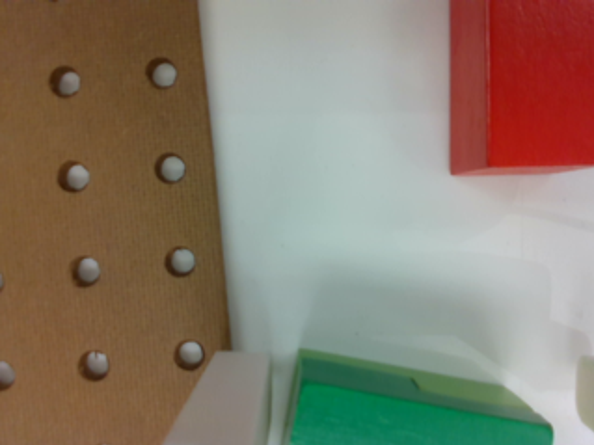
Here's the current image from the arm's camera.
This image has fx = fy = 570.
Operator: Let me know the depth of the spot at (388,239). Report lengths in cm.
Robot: 15.4 centimeters
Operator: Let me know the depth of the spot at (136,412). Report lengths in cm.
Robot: 15.2 centimeters
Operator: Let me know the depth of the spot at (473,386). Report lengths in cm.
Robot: 15.0 centimeters
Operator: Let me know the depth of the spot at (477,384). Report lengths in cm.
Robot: 15.2 centimeters
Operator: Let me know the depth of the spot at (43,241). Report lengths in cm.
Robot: 14.9 centimeters
